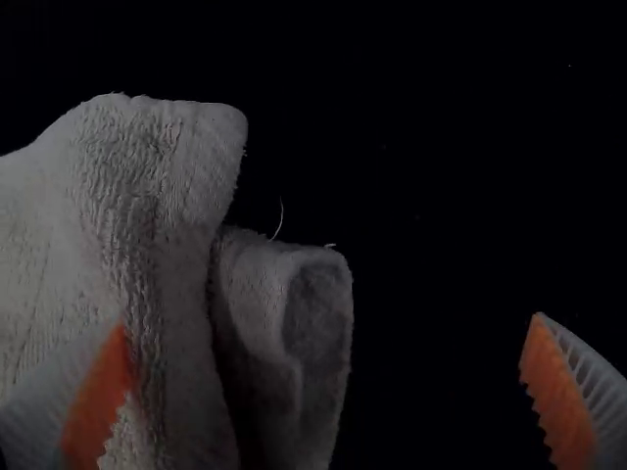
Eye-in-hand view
(1) Say the depth of point <176, 161>. Report lengths in centimetres. Answer in JSON.
Solution: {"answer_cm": 12.5}
(2) From where the camera stands, is point <277, 227> or point <194, 235> closer? Answer in JSON.
Solution: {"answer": "point <194, 235>"}
(3) How much distance separates the camera from point <186, 192>, in centimetres? Answer in JSON.
Solution: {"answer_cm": 12.5}
(4) Find the distance between point <194, 207> and the camera. Report lengths in centimetres. Answer in JSON.
Solution: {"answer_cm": 12.5}
(5) how far is it point <186, 192> to point <200, 213>
Report lengths in centimetres. Answer in JSON.
Solution: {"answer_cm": 0.6}
(6) Depth reading at point <200, 213>, in centimetres? Answer in JSON.
Solution: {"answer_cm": 12.5}
(7) Estimate the distance from the camera to point <175, 190>. Report lengths in centimetres. Answer in JSON.
Solution: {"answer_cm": 12.4}
